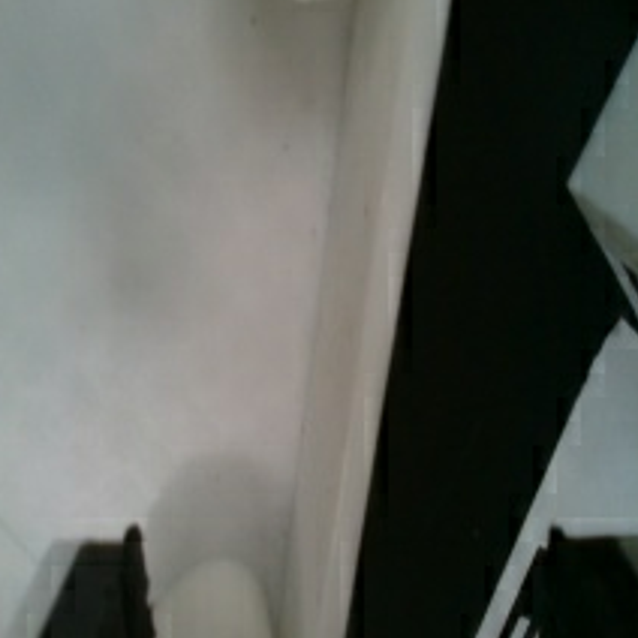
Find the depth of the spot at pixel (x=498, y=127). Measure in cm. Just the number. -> 13.0
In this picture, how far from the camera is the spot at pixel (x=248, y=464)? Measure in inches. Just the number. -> 5.2
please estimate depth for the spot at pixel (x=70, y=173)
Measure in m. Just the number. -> 0.102
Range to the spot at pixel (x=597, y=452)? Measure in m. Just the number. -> 0.175
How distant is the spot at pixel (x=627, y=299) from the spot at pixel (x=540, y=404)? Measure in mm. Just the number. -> 36
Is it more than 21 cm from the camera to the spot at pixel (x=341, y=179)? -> nope
